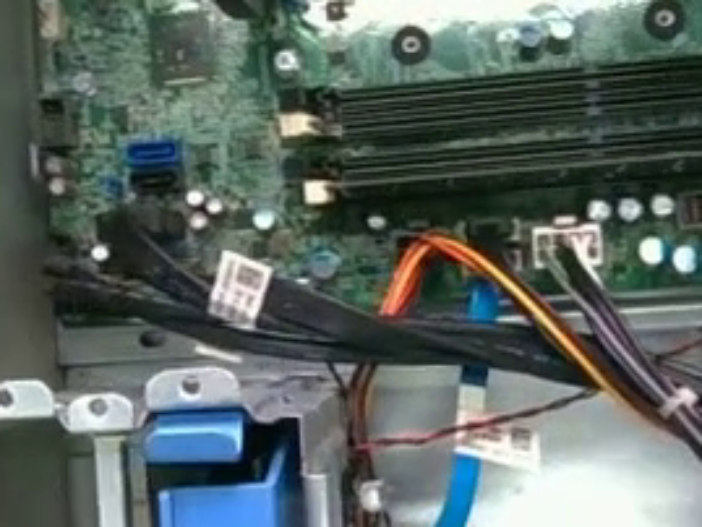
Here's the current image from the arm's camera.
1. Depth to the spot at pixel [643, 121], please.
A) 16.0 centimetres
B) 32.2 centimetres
B)
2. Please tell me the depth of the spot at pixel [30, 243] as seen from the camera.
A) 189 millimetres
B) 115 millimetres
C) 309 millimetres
C)
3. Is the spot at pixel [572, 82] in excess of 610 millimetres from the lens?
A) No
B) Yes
A)
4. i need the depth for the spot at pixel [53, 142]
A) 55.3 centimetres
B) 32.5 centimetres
B)
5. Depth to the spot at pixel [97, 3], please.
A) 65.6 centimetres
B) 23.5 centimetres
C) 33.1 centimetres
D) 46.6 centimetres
C)
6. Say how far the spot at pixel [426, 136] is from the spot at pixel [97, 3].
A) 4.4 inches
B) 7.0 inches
A)
